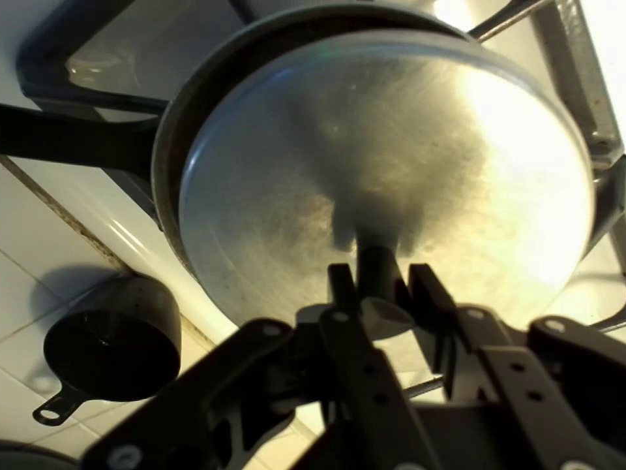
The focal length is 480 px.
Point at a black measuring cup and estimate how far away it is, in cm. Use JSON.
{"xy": [137, 313], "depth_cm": 31.2}
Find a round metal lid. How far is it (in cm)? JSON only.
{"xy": [280, 196], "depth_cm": 16.6}
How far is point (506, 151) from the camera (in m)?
0.148
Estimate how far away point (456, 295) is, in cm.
18.4
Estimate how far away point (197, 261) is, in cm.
19.2
